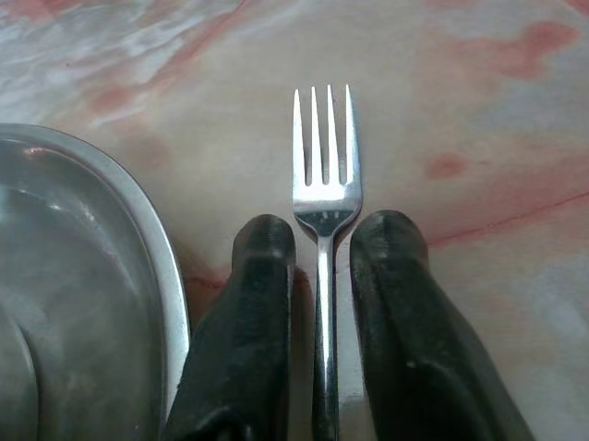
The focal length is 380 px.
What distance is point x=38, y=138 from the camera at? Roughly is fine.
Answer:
About 0.11 m
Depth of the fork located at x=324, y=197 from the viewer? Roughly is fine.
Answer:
About 0.12 m
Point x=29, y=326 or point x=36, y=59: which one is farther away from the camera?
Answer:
Point x=36, y=59
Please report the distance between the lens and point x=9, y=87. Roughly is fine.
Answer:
About 0.20 m
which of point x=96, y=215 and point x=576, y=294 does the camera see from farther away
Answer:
Point x=96, y=215
